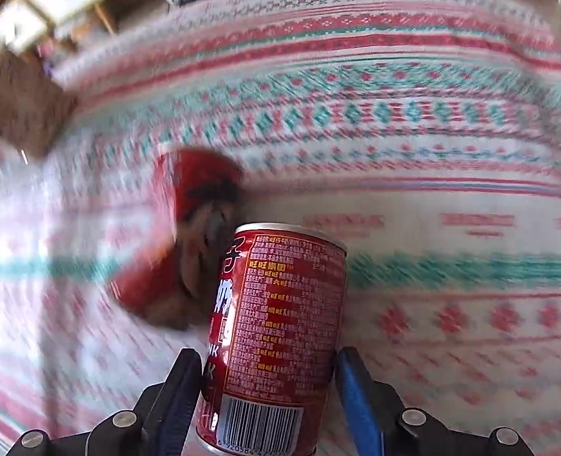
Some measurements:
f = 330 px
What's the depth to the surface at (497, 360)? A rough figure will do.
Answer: I'd say 12 centimetres.
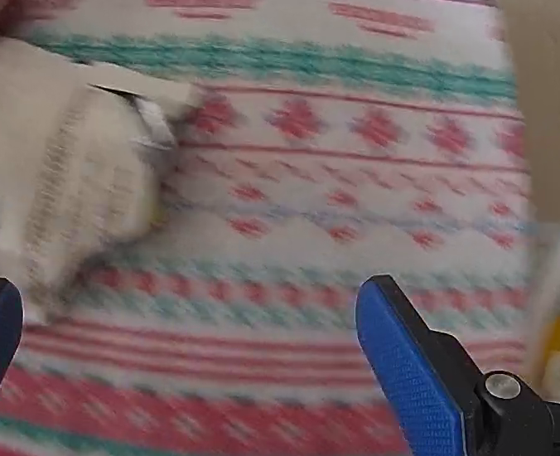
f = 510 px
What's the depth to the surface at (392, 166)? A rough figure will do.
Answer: I'd say 17 centimetres.
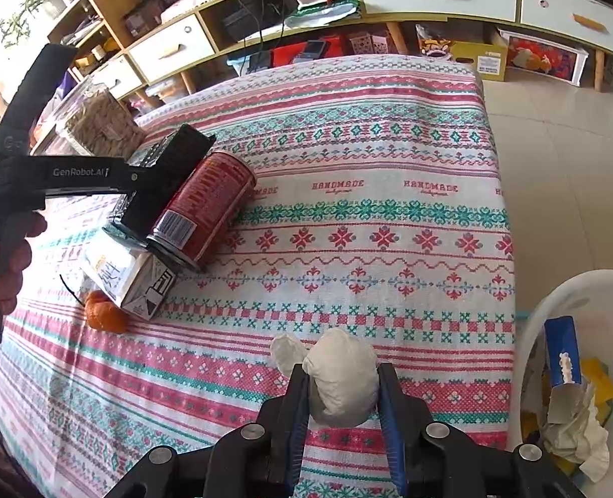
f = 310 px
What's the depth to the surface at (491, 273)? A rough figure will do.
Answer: I'd say 17 centimetres.
